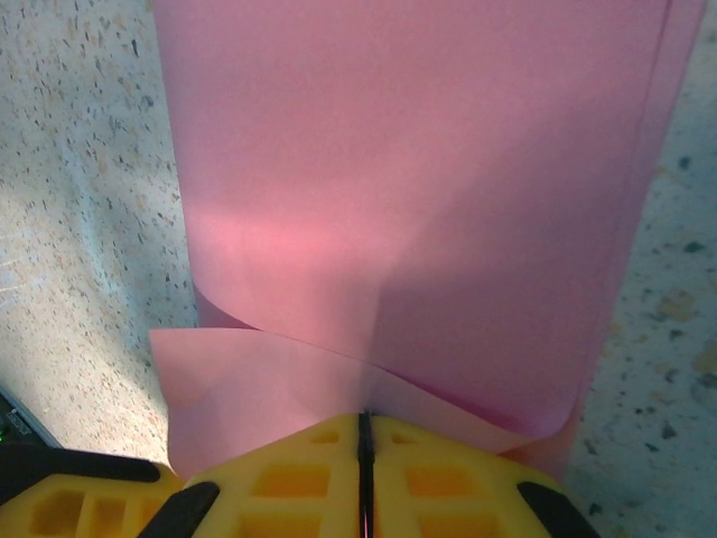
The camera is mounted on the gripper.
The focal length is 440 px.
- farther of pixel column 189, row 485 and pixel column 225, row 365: Pixel column 225, row 365
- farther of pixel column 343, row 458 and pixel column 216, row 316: Pixel column 216, row 316
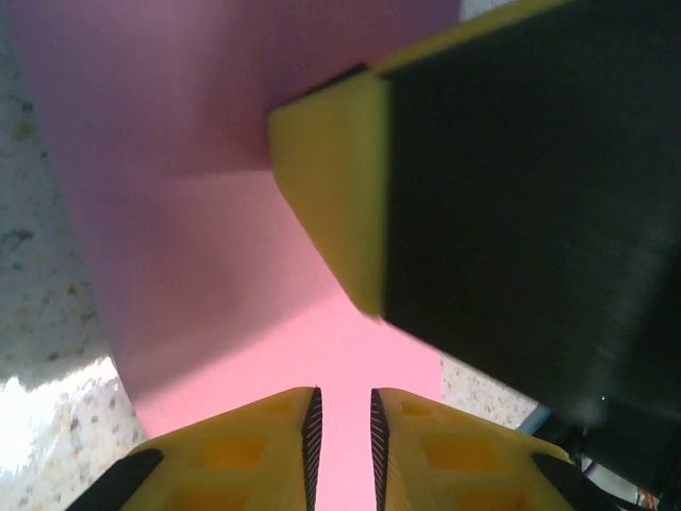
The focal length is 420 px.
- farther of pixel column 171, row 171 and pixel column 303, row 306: Pixel column 303, row 306
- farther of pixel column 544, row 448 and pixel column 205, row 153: Pixel column 205, row 153
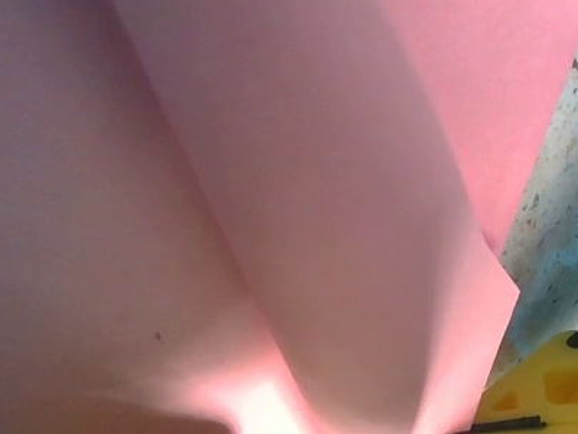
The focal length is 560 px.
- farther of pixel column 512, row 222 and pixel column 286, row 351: Pixel column 512, row 222
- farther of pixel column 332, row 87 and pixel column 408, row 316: Pixel column 408, row 316
